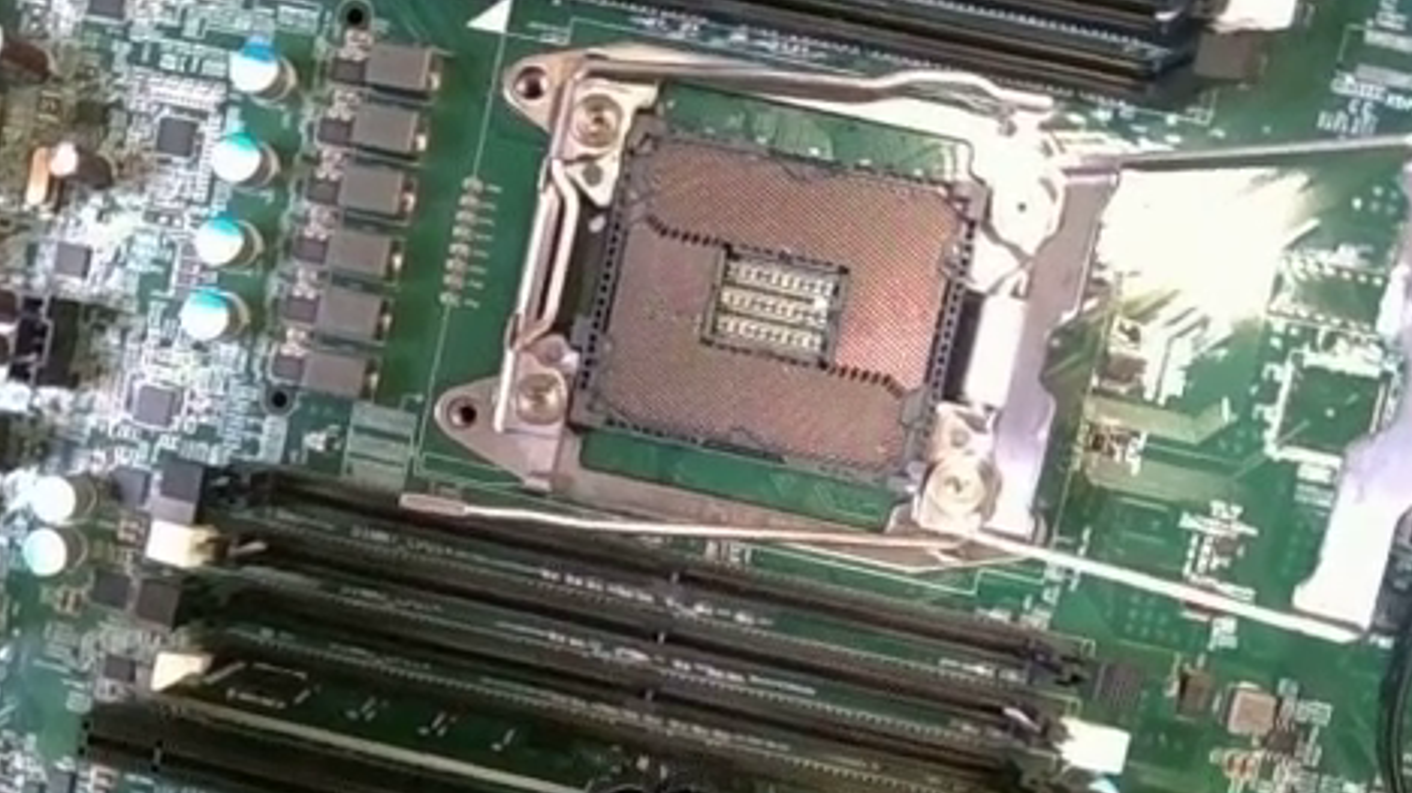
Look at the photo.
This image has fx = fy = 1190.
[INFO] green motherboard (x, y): [1295, 770]
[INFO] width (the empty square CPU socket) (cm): 5.8
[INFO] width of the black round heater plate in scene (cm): Can't see any black round heater plate
